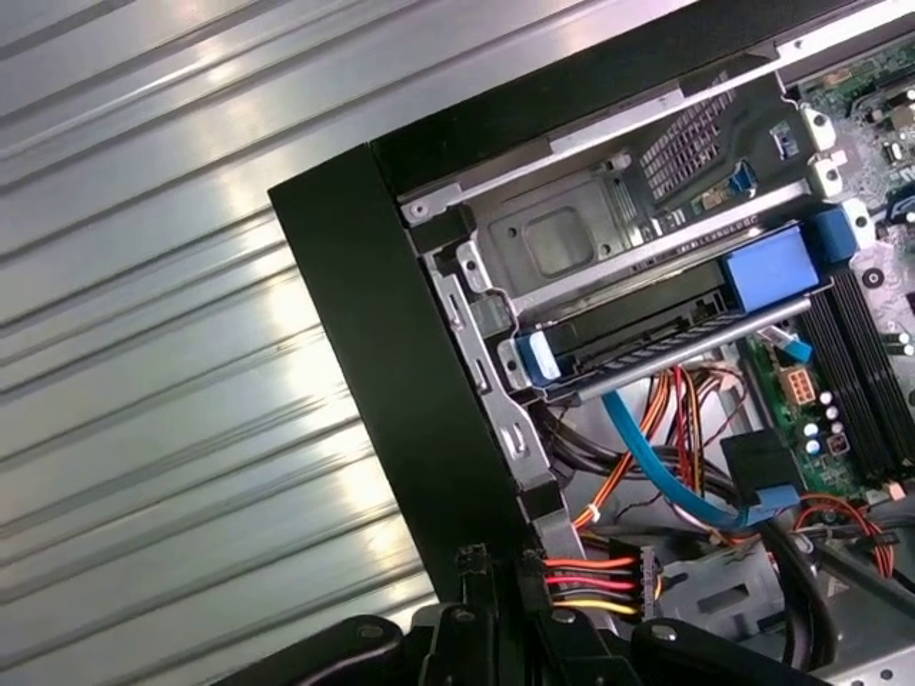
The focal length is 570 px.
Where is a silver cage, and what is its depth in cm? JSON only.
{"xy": [572, 236], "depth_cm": 34.6}
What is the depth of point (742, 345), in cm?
33.9
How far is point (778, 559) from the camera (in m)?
0.271
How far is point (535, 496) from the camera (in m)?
0.184
